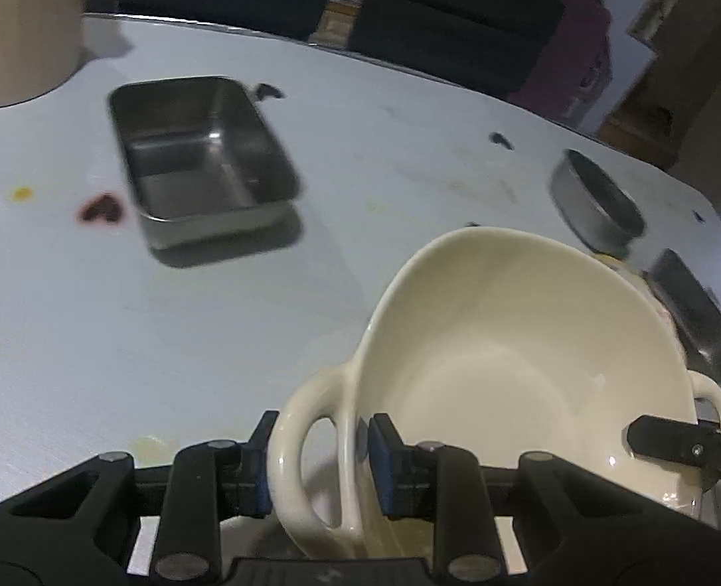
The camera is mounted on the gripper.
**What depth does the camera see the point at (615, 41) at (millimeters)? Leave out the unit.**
1934

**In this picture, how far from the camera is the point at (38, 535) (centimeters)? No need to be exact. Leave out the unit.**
6

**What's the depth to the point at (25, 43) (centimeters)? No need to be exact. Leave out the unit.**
28

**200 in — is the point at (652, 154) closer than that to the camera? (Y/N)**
Y

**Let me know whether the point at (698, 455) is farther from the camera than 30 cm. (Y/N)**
N

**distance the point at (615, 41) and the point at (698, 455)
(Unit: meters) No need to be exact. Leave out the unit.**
2.44

